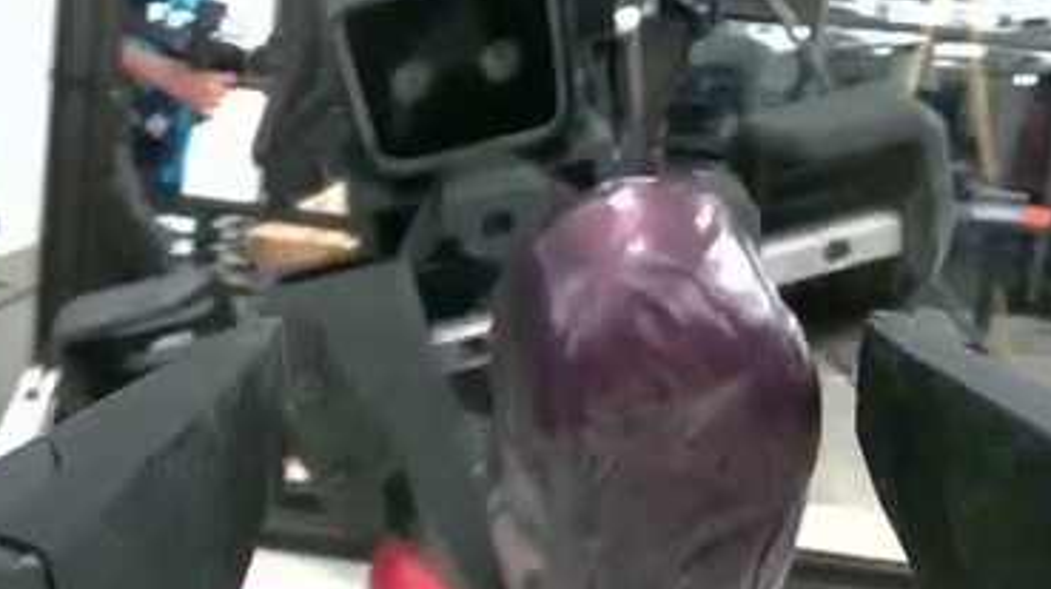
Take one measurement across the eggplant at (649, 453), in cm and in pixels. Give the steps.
Actual size ≈ 3.7 cm
Endpoints: (488, 453), (816, 453)
Size in the image = 816 - 488 = 328 px
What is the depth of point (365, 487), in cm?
16.6
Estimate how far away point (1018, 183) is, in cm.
403.2
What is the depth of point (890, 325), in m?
0.105
